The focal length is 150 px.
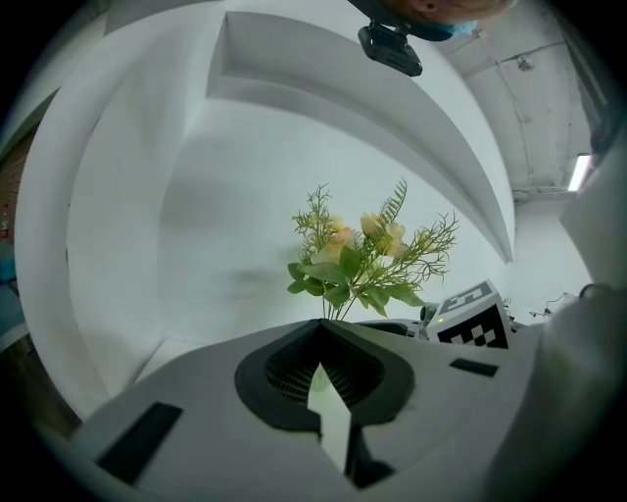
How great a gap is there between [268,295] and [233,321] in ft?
0.328

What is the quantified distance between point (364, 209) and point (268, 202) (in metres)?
0.237

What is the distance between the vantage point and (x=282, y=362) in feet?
0.212

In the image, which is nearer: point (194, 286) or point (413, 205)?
point (194, 286)

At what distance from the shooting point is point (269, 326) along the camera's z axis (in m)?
0.309

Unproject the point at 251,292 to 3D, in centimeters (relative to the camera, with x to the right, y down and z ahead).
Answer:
(-13.5, 8.9, 29.1)

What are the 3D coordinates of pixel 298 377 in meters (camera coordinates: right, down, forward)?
(-0.011, 0.080, 0.075)

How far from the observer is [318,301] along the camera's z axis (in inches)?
13.54

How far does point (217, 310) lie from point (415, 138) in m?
0.800

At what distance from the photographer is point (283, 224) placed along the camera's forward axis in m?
0.302

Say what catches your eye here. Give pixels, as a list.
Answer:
- flowers (367, 259)

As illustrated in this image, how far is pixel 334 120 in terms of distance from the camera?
312 millimetres

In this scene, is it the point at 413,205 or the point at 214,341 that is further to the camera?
the point at 413,205

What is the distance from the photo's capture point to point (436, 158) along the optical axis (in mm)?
459

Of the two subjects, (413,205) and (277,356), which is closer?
(277,356)

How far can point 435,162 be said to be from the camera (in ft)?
1.533

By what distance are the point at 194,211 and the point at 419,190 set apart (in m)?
0.653

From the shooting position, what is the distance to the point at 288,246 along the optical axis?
0.309 metres
